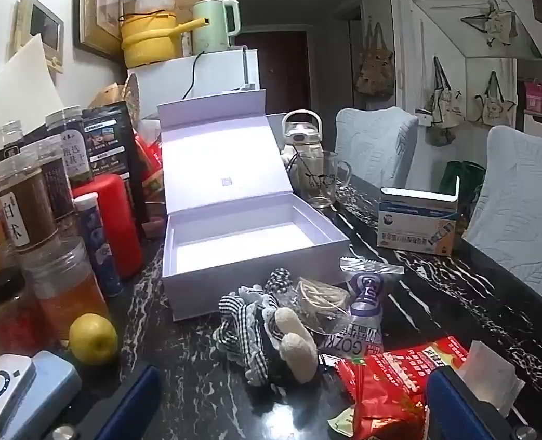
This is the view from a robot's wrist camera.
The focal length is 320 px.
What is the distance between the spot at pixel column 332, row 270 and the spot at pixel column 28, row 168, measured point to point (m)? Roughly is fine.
About 0.37 m.
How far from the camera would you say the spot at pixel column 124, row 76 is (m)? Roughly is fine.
About 1.26 m.
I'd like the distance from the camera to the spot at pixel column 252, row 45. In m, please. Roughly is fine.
About 3.67 m.
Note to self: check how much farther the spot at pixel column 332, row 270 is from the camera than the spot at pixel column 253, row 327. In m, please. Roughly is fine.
About 0.13 m.
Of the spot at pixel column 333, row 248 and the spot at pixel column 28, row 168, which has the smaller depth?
The spot at pixel column 28, row 168.
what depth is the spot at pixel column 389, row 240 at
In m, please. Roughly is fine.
About 0.46 m.
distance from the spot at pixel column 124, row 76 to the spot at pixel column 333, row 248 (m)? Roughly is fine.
About 1.37 m.
